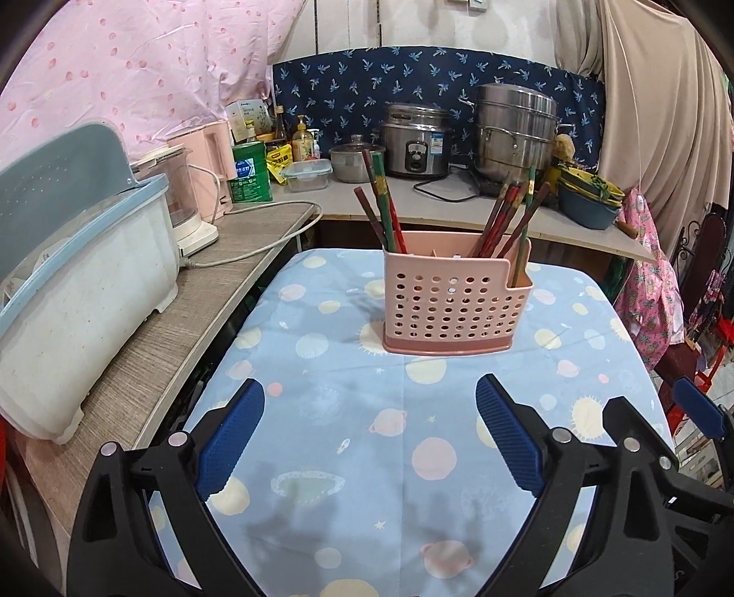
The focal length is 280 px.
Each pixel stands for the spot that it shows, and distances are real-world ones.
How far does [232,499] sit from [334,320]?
0.29m

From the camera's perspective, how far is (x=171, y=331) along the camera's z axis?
0.32 m

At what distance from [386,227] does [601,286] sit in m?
0.95

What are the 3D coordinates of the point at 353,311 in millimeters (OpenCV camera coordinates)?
(-22, 21, 435)

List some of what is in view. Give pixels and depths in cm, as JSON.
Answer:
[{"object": "steamer pot", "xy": [516, 124], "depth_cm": 61.2}, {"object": "pink perforated utensil holder", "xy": [452, 303], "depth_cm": 31.2}, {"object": "blender", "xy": [188, 202], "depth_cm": 50.4}, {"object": "rice cooker", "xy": [415, 143], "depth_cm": 78.8}, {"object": "blue planet-print cloth", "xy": [367, 436], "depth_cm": 27.6}]

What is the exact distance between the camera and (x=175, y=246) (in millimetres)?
342

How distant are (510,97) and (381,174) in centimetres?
69.5

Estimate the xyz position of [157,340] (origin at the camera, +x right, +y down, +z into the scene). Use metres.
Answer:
(-0.285, 0.058, 0.302)

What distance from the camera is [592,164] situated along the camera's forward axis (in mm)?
778

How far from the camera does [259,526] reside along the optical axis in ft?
0.63

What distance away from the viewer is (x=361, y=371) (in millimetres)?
346

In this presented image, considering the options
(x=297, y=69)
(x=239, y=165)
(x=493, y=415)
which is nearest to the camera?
(x=493, y=415)

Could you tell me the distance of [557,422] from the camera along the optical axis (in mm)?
260

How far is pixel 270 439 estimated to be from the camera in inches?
10.72

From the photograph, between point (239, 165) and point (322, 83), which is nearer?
point (239, 165)

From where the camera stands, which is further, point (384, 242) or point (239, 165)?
point (239, 165)

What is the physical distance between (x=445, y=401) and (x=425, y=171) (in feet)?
2.52

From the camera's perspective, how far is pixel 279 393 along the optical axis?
32.0 cm
